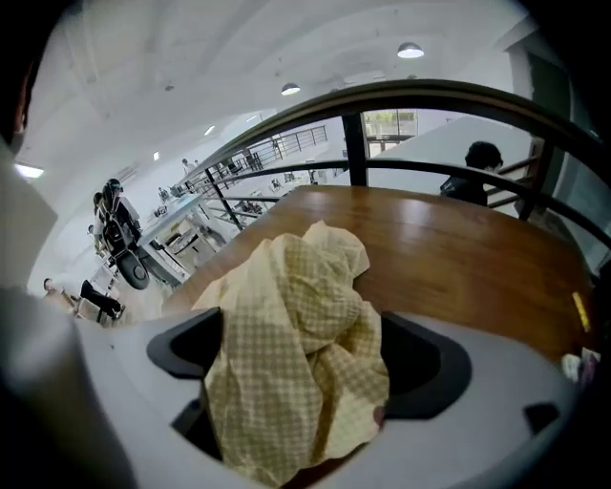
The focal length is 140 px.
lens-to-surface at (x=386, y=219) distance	26.8 cm
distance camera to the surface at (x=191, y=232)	137.5 cm
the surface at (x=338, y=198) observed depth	38.7 cm
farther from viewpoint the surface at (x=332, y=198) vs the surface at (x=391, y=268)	the surface at (x=332, y=198)
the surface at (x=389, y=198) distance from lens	31.8 cm
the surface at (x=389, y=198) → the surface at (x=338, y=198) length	13.5 cm
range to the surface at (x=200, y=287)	28.2 cm
